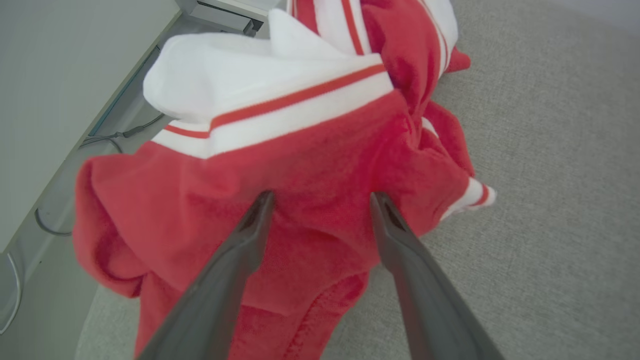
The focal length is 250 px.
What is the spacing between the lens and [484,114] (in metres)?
0.14

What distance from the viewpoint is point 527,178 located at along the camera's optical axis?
0.12m

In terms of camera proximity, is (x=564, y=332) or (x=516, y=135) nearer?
(x=564, y=332)

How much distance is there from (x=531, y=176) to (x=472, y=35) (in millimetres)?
97

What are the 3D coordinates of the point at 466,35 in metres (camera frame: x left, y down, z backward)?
(-0.096, -0.091, -0.155)

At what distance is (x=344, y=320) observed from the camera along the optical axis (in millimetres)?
117

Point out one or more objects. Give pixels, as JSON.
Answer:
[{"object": "garment", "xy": [309, 165]}]

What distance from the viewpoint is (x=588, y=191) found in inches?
4.50

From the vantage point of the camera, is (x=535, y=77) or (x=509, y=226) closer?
(x=509, y=226)

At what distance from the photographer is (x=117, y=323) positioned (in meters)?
0.14

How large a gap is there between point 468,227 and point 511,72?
9.8cm

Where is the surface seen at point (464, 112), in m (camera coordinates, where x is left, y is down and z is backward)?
(-0.084, -0.036, -0.140)

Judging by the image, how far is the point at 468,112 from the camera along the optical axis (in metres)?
0.14

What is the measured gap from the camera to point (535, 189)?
11.9cm

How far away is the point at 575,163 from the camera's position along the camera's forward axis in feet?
0.39

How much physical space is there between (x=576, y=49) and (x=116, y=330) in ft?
1.06
